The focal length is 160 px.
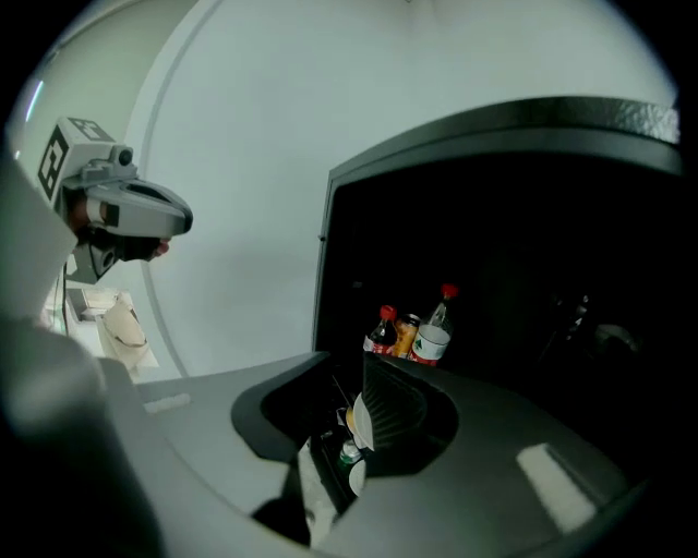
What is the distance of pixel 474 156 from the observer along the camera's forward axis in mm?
66

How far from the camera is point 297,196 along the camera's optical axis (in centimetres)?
46.3

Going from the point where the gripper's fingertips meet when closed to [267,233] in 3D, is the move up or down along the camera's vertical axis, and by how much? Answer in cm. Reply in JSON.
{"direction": "up", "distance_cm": 18.1}

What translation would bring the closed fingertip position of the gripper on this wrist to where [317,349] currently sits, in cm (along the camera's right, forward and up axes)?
(-5.5, 19.5, -9.0)

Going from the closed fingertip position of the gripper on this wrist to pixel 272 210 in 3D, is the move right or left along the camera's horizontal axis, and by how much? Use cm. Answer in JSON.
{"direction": "left", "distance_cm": 22.5}

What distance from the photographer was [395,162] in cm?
11.7

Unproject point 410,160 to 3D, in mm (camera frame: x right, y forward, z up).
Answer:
(45, 104, 85)

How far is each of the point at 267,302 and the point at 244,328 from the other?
143 mm

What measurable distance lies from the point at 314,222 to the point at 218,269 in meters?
0.341

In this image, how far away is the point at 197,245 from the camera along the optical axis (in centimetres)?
38.8

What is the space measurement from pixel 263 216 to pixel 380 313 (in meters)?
0.426

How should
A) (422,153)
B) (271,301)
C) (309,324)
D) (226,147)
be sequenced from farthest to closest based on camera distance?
(309,324)
(271,301)
(226,147)
(422,153)

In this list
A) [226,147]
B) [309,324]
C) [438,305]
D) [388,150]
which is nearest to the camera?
[388,150]

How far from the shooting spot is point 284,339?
24.05 inches

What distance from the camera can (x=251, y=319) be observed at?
1.747 feet

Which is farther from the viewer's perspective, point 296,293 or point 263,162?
point 296,293

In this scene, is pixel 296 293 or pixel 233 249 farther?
pixel 296 293

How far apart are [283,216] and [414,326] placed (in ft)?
1.531

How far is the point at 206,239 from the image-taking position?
1.294 feet

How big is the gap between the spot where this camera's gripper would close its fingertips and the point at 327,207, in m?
0.207

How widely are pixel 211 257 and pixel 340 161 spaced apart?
50.7cm

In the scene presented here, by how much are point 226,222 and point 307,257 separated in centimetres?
27.3

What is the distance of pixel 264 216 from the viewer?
44.5 cm

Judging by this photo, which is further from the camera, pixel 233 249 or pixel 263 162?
pixel 233 249

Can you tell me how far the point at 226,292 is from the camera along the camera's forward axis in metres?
0.467

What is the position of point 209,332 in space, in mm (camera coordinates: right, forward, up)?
(-512, 481, -211)

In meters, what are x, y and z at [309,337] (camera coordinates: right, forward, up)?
(-0.168, 0.650, -0.256)
